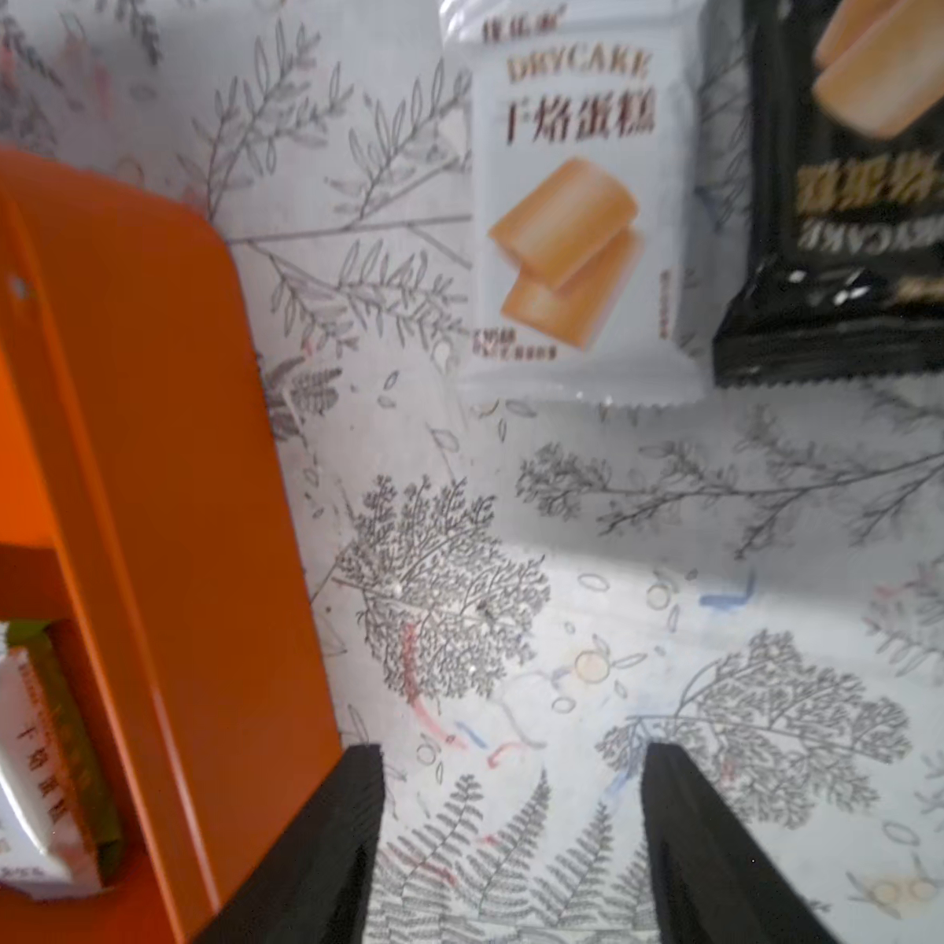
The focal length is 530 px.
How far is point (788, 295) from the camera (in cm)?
10.2
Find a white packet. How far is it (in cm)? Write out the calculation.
Position in the image: (585, 70)
Edges: (474, 203), (687, 200)
Span in pixels = sqrt((687 - 474)^2 + (203 - 200)^2) = 213 px
Actual span: about 4.2 cm
Depth = focal length * actual span / span in pixels = 530 * 4.2 / 213 = 10.5 cm
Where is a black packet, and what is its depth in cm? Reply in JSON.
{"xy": [884, 135], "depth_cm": 9.4}
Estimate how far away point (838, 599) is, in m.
0.13
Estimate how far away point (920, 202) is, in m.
0.09
